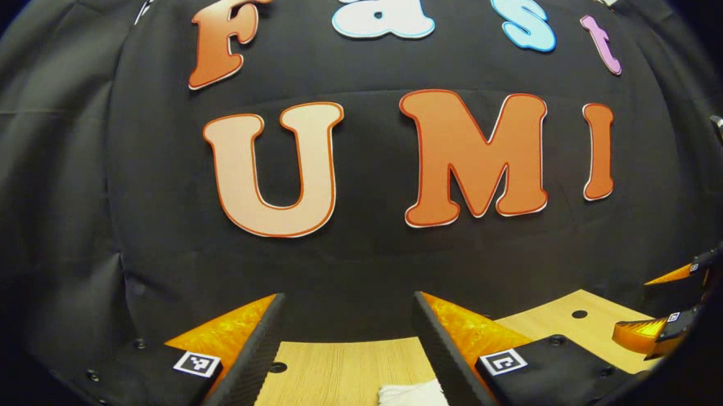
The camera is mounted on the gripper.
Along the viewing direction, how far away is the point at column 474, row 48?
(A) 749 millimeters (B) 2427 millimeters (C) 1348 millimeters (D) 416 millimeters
D
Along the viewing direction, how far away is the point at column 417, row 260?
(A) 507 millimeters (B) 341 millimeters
A
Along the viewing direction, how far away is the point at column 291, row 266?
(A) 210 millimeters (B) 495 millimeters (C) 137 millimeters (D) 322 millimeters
B
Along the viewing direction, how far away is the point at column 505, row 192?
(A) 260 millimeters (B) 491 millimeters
B
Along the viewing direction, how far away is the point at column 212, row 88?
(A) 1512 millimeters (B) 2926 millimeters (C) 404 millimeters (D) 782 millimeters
C
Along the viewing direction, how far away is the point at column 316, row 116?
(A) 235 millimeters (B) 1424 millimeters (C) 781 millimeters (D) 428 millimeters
D
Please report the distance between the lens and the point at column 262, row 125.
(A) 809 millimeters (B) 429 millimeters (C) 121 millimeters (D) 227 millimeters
B
